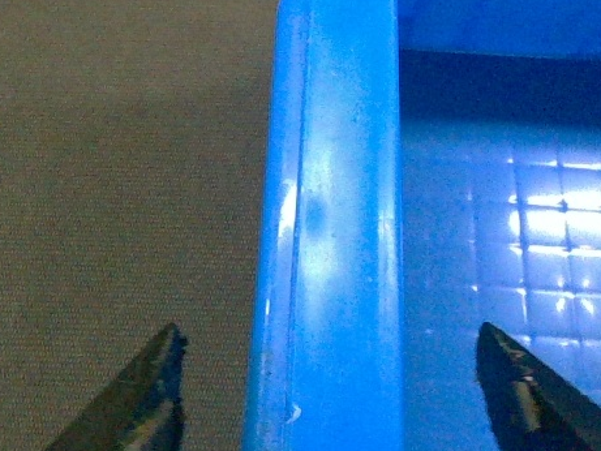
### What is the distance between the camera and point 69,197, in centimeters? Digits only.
25.1

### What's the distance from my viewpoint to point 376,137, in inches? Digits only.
3.2

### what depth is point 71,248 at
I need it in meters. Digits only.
0.241

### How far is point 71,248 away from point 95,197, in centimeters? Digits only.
2.7

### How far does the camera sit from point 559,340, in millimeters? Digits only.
235

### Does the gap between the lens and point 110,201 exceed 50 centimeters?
No

